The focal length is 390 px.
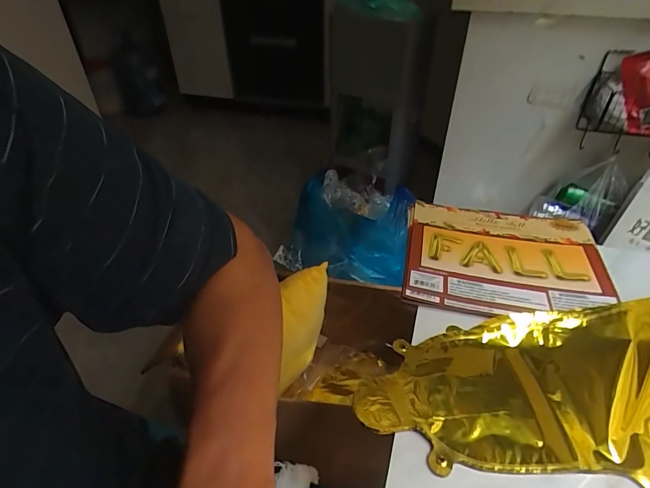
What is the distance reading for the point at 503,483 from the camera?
255 mm

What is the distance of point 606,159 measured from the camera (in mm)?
802

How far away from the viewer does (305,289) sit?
0.810 metres

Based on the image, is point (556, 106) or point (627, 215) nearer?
point (627, 215)

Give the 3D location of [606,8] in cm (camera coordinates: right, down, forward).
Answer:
(47.1, -39.5, 66.0)

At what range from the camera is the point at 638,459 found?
26.4cm

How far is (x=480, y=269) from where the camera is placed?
1.325 ft

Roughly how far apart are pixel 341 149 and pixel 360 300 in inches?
27.39

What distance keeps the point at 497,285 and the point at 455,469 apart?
184 millimetres

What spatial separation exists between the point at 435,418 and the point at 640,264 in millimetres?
305

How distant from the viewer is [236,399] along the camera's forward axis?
258mm

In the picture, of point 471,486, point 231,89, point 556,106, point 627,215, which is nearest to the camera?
point 471,486

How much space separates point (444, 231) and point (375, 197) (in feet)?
2.126

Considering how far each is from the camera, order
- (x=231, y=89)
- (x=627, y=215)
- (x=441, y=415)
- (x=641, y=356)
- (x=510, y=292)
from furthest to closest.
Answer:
(x=231, y=89) → (x=627, y=215) → (x=510, y=292) → (x=641, y=356) → (x=441, y=415)

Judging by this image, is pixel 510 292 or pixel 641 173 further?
pixel 641 173

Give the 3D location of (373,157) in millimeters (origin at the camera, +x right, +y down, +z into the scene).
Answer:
(163, -291, 1329)

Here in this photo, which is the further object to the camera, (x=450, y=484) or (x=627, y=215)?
(x=627, y=215)

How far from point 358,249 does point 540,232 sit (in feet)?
1.981

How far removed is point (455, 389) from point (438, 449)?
48 millimetres

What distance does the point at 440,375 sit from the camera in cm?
31.0

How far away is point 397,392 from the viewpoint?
0.975 feet

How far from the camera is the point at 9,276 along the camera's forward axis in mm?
201

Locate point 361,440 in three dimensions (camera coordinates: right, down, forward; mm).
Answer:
(55, 294, 589)
